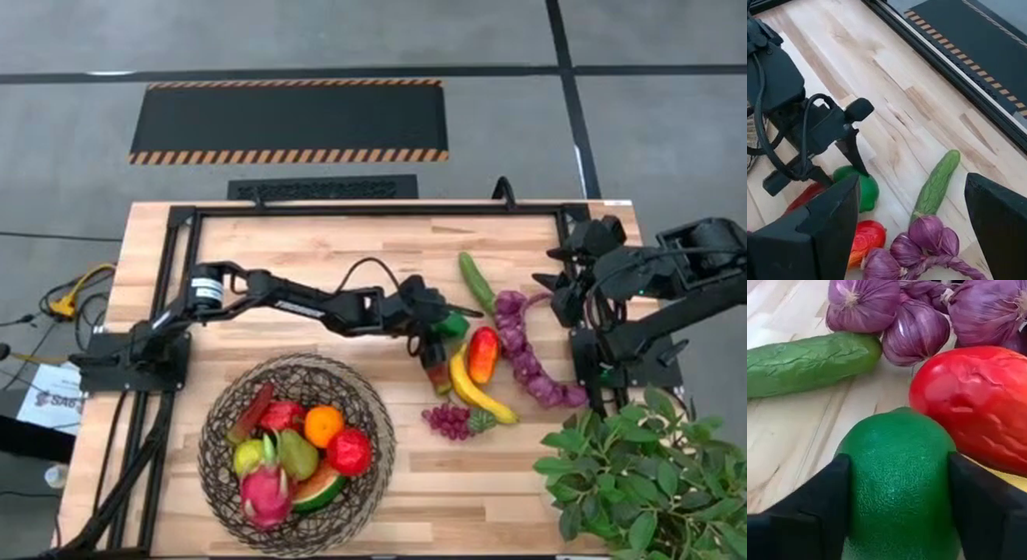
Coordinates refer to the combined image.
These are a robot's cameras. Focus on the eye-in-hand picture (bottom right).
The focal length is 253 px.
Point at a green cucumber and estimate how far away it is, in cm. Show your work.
Location: (760, 365)
Edges: (760, 346), (766, 397)
Size in the image = √((766 − 760)² + (397 − 346)²) = 51 px
Physical size ≈ 3.5 cm
Depth = focal length × physical size / size in the image = 253 × 3.5 / 51 = 17.4 cm
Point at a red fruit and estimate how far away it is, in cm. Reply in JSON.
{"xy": [1009, 412], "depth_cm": 12.6}
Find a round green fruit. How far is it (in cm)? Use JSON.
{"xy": [900, 474], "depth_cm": 9.3}
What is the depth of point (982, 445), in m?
0.140
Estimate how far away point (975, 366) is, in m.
0.134
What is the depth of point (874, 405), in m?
0.177
